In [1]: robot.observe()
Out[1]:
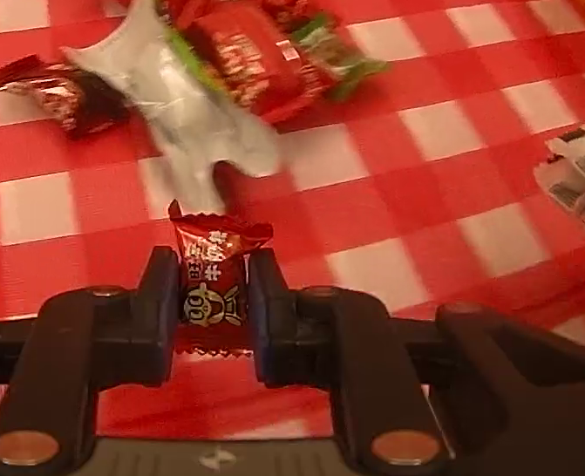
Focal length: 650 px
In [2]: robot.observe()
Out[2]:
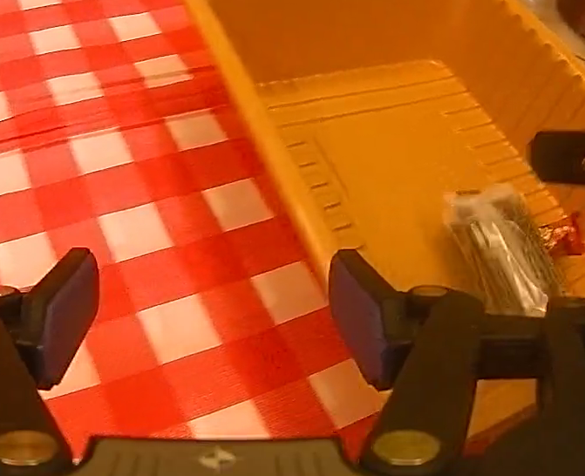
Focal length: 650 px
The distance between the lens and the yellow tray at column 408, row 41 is 0.41m.
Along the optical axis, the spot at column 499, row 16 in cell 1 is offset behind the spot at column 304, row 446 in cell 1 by 0.24m.
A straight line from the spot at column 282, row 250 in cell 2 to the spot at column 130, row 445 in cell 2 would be 0.25m long.
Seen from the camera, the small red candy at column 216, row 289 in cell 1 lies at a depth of 0.14m.
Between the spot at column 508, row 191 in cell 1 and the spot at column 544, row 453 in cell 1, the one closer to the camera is the spot at column 544, row 453 in cell 1.
